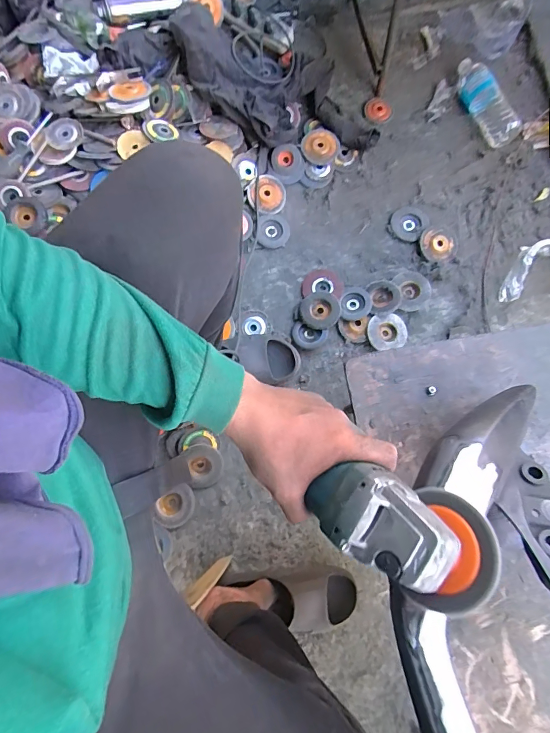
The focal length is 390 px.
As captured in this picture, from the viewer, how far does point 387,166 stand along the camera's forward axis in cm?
100.6

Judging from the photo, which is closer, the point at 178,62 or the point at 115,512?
the point at 115,512

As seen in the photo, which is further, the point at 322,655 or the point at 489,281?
the point at 489,281

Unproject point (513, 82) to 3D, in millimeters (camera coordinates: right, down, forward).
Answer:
(669, -795, 1082)

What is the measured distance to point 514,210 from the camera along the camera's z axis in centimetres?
98.0

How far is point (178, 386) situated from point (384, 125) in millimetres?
1050

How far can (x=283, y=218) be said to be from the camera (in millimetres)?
985

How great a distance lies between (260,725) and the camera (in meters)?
0.310

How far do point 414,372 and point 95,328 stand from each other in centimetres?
35.7

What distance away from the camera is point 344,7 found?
1126 mm

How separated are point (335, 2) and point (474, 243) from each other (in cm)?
84.3

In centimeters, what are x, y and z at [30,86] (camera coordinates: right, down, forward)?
(-62.3, -71.3, 98.3)

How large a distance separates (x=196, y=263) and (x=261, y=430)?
0.169 m

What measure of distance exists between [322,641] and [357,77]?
4.672ft

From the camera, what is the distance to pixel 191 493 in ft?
2.779

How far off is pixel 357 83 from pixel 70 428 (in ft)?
4.151

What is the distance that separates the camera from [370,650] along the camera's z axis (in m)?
0.782

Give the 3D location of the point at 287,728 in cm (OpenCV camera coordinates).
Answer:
(1.0, 29.2, 31.1)

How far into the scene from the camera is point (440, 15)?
3.512ft

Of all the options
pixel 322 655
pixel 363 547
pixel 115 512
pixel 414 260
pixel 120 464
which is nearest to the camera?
pixel 363 547

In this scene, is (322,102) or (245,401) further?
(322,102)

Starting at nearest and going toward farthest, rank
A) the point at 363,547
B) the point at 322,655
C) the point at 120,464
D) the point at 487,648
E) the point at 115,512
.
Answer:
1. the point at 363,547
2. the point at 115,512
3. the point at 120,464
4. the point at 487,648
5. the point at 322,655

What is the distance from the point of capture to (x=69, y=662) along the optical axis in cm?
24.9
